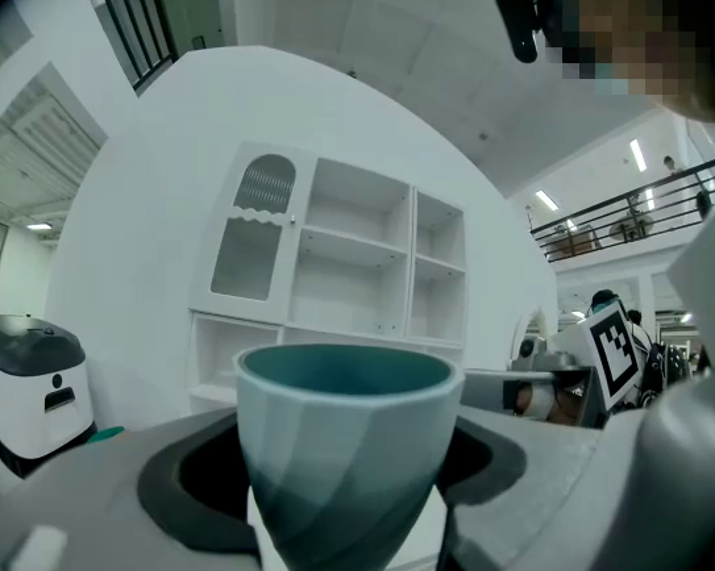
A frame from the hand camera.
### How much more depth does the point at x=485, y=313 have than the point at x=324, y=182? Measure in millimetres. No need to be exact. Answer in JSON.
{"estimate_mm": 312}

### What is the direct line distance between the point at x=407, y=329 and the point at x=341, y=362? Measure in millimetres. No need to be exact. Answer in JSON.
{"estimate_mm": 599}

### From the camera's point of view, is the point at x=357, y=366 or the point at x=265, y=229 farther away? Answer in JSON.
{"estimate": "point at x=265, y=229"}

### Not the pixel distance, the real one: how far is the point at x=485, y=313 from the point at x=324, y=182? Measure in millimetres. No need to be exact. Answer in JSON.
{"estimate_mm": 1137}

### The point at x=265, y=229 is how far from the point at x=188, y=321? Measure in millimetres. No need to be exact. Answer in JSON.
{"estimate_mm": 362}

